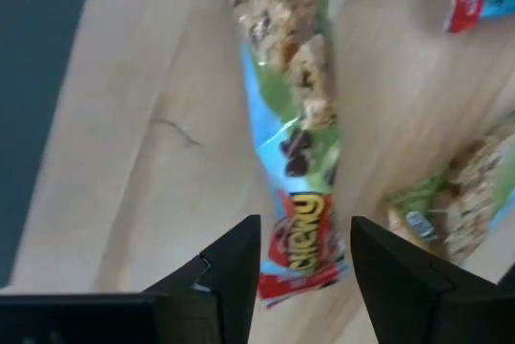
In the wrist camera image, the vertical offset of the green-and-blue bar near column 298, row 143 from the gripper's pointing line is 31 mm up.
The sideways correction needed to align the end effector with the green-and-blue bar near column 298, row 143 is 4 mm left.
